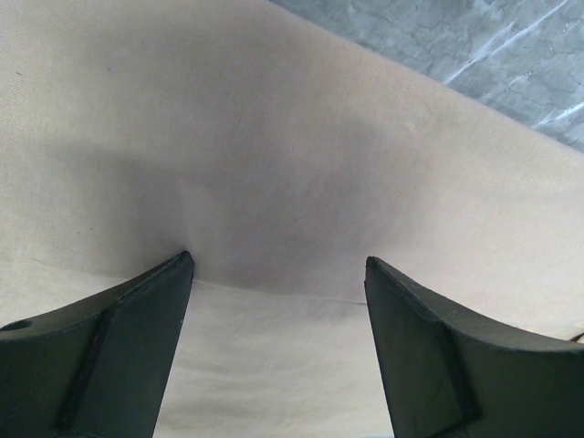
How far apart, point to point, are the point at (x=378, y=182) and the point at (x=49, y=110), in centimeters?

12.3 centimetres

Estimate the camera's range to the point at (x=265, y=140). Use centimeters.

13.4 centimetres

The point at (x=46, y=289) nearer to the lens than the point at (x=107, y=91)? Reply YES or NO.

NO

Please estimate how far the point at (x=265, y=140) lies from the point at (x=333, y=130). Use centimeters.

2.7 centimetres

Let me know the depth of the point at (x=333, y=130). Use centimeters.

13.8 centimetres

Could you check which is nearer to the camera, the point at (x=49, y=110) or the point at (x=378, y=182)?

the point at (x=49, y=110)

